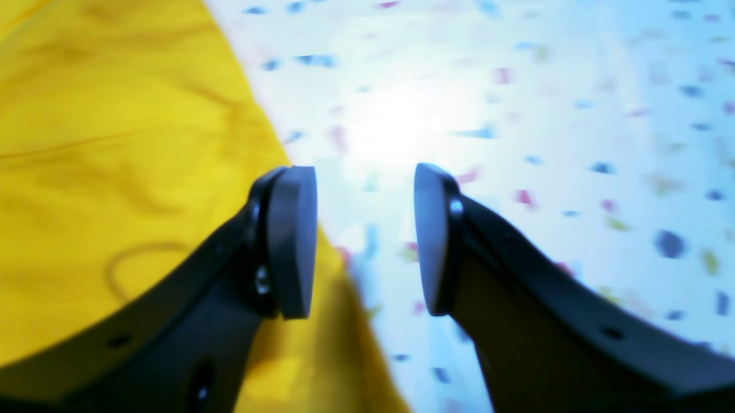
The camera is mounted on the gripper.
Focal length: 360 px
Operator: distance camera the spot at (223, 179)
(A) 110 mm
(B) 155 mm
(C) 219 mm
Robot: B
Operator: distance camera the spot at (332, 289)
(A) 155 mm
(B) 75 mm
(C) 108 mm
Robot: A
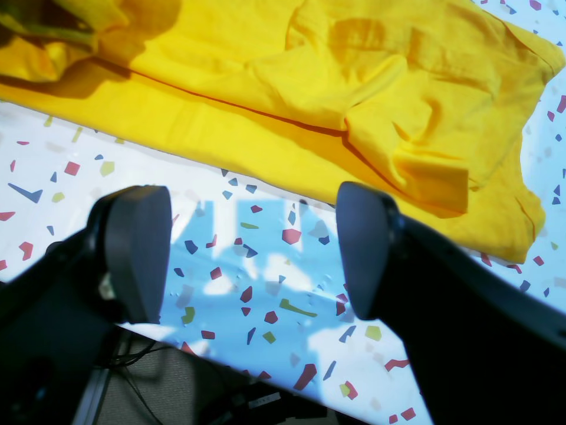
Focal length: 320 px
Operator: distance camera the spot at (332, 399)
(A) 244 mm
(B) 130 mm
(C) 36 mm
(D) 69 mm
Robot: A
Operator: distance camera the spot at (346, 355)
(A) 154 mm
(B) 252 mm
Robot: B
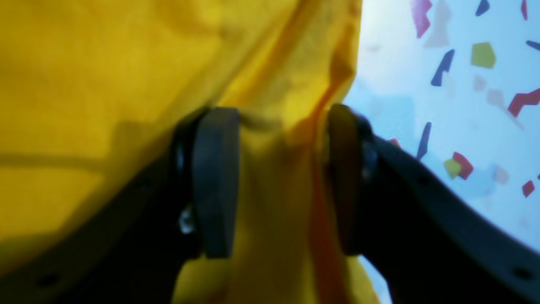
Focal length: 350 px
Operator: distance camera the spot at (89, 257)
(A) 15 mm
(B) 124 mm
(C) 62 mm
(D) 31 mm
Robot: C
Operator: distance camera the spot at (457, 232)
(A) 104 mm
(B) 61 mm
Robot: B
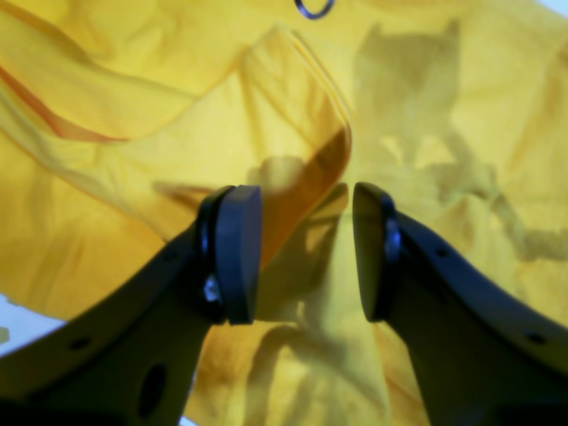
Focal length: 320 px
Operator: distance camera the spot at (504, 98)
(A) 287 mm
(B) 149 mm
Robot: B
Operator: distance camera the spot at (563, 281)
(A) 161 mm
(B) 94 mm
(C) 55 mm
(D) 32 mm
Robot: A
